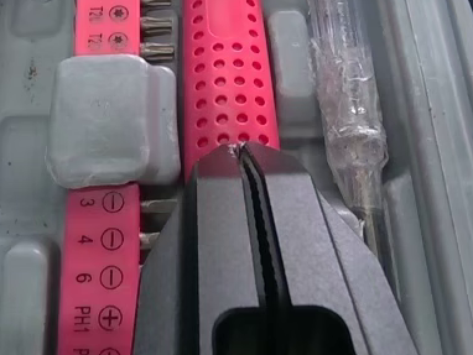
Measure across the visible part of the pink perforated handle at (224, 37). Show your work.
Real size: about 2.1 cm
Edge pixels: (182, 41), (265, 34)
Size in the image = sqrt((265 - 182)^2 + (41 - 34)^2) = 83 px
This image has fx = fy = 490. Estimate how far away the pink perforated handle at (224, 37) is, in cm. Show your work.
Distance from the camera = focal length * real size / size in the image = 490 * 2.1 / 83 = 12.4 cm
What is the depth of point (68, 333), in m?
0.097
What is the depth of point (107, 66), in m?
0.116
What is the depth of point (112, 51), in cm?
12.0
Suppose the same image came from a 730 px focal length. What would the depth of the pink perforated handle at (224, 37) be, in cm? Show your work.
Distance from the camera = focal length * real size / size in the image = 730 * 2.1 / 83 = 18.5 cm
